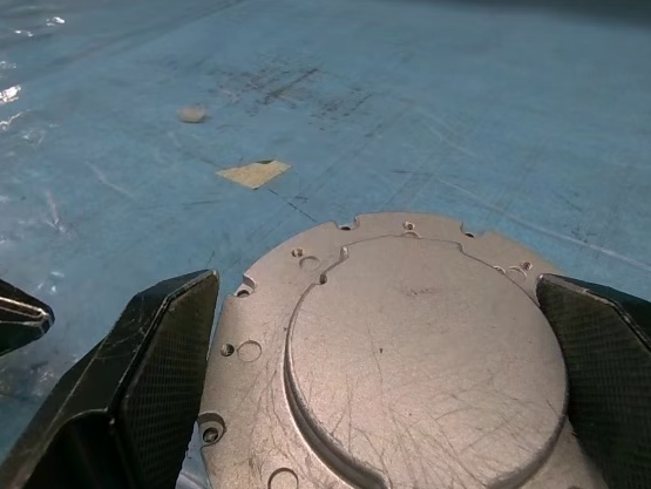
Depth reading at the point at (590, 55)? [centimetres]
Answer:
30.3 cm
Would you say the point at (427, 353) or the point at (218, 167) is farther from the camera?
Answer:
the point at (218, 167)
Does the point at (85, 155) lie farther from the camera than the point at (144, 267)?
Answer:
yes
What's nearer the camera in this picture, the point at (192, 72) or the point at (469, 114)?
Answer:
the point at (469, 114)
